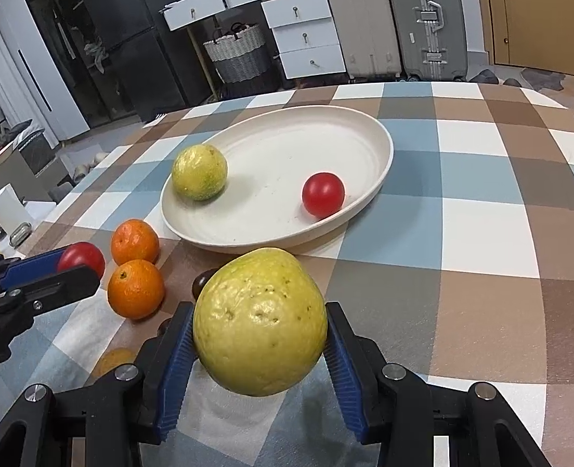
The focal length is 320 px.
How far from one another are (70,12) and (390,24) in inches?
115.16

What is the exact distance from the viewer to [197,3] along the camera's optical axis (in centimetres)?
171.7

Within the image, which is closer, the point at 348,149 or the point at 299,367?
the point at 299,367

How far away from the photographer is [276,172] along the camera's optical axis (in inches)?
11.82

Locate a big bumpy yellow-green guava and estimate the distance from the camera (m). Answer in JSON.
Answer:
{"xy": [260, 322], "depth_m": 0.093}

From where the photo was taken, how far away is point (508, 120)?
279 mm

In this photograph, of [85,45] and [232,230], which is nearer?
[232,230]

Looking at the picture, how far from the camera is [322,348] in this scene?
0.105 meters

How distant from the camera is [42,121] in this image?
3063 mm

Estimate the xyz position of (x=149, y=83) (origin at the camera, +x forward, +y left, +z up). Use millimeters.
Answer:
(2273, 1123, 1259)

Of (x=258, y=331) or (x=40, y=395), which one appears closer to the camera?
(x=40, y=395)

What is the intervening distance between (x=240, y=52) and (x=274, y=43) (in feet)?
0.896

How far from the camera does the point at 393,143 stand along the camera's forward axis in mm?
294

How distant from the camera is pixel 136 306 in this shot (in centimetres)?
19.7

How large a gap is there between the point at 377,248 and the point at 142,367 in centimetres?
16.7

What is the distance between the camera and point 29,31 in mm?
2219

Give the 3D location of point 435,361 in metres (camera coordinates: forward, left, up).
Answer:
(0.143, -0.078, -0.065)

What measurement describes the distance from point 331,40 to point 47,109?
11.824 feet
